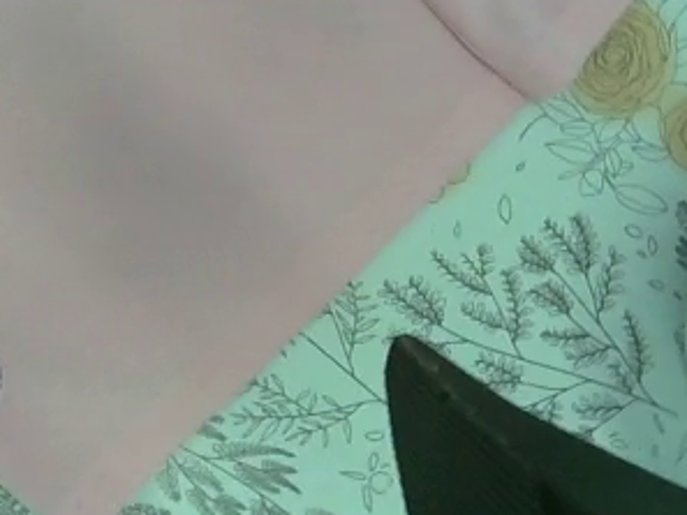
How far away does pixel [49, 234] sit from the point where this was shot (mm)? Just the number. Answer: 283
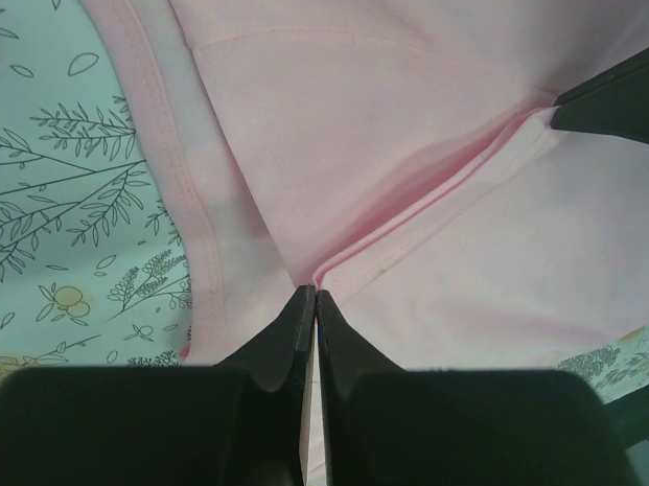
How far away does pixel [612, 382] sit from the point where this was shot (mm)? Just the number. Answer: 412
